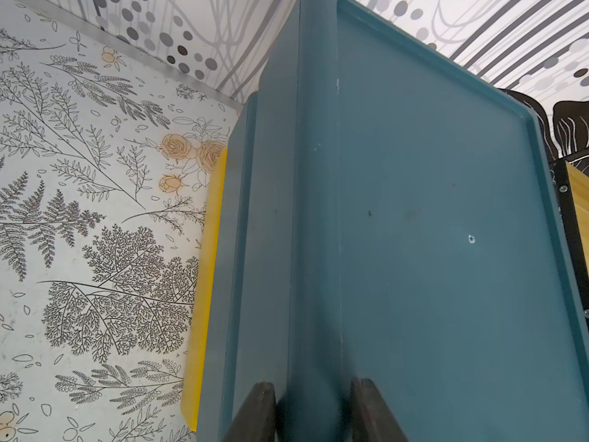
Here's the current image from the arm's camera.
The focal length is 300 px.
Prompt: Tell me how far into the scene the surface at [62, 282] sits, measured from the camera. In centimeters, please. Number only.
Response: 25.0

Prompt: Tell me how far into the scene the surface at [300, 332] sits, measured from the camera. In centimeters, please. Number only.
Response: 8.8

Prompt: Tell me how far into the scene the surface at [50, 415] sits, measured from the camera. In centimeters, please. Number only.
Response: 22.8

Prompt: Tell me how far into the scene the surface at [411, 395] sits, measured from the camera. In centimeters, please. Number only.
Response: 10.9

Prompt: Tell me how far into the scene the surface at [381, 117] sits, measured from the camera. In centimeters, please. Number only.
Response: 14.0

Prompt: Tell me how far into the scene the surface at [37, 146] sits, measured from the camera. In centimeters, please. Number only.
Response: 26.5

